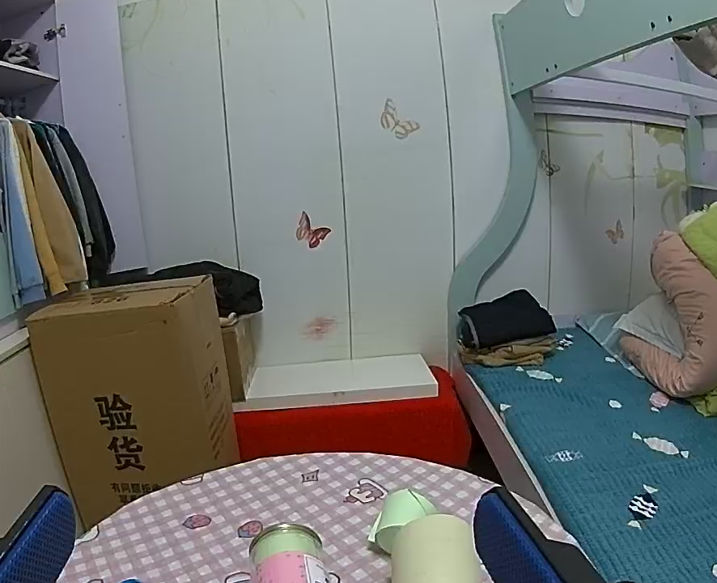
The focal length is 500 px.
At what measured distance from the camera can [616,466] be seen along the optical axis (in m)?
1.008

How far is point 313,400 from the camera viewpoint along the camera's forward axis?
5.255 feet

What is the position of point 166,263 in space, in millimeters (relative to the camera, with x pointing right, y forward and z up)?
(-711, 1769, 115)

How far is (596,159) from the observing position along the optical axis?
70.76 inches

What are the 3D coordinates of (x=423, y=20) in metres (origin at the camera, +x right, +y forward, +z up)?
(0.280, 1.669, 1.011)

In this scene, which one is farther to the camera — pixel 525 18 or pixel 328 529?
pixel 525 18

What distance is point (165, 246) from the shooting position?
5.765 ft

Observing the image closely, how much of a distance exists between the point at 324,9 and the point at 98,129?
3.058ft

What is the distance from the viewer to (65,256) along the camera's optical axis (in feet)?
4.200

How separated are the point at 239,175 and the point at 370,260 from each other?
22.17 inches

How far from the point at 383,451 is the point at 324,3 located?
1590 mm

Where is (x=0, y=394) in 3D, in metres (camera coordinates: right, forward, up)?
(-0.846, 0.948, -0.230)

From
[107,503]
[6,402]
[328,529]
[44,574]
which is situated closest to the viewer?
[44,574]

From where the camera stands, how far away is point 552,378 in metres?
1.514

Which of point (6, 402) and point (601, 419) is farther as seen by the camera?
point (601, 419)

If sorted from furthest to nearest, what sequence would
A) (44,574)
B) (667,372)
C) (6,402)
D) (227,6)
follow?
1. (227,6)
2. (667,372)
3. (6,402)
4. (44,574)

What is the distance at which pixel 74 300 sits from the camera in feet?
4.099

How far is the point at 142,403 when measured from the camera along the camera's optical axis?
1124 millimetres

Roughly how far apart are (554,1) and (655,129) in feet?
2.991

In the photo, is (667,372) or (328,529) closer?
(328,529)

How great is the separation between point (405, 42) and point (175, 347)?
1.351 meters

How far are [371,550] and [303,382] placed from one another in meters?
1.270

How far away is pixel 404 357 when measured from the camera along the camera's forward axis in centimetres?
188.6
